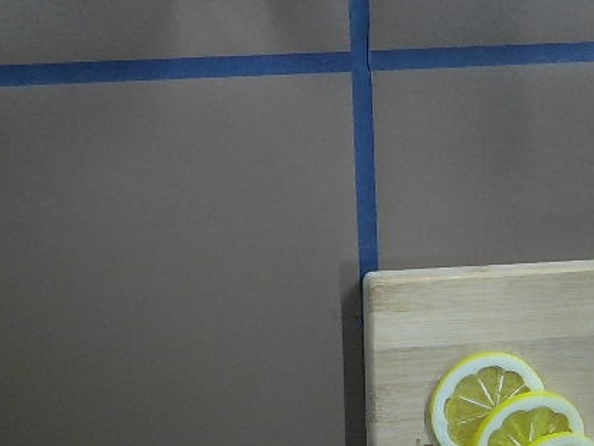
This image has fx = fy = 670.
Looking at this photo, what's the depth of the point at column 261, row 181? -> Around 33.1 centimeters
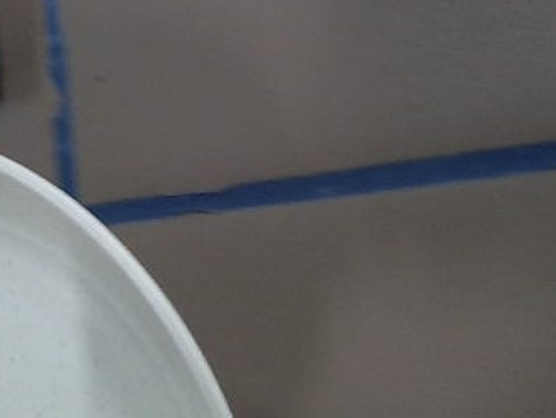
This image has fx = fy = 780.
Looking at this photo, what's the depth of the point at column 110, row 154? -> Around 32.2 centimeters
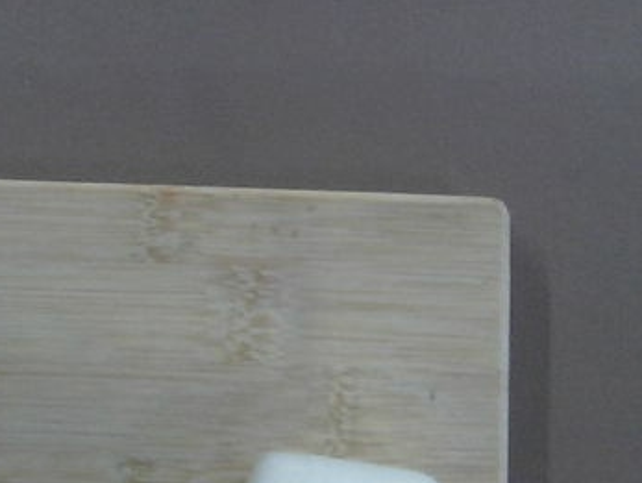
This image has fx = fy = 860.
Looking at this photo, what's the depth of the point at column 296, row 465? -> Around 14.8 centimeters
